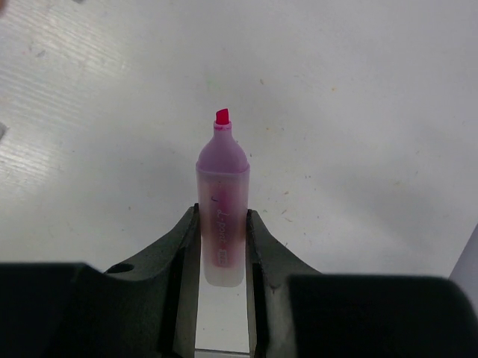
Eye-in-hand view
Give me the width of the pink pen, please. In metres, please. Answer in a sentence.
Width-wise, the pink pen comes in at 0.023 m.
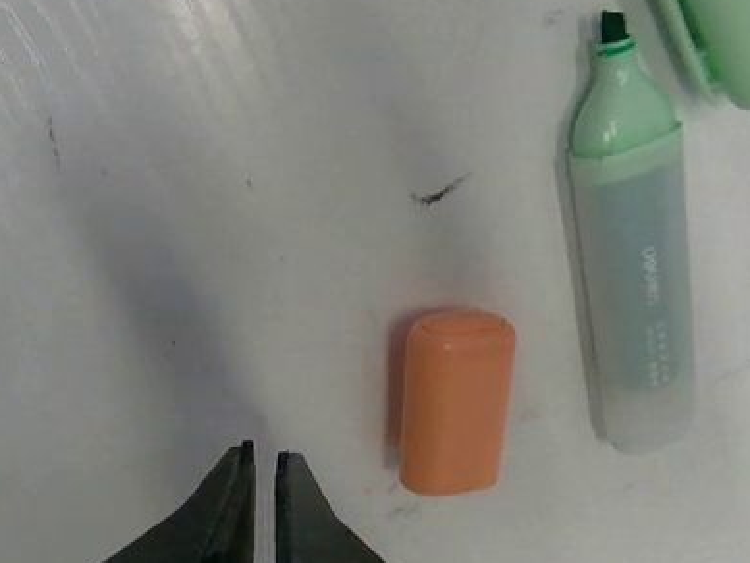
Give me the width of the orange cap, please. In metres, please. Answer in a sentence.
Width-wise, the orange cap comes in at 0.023 m.
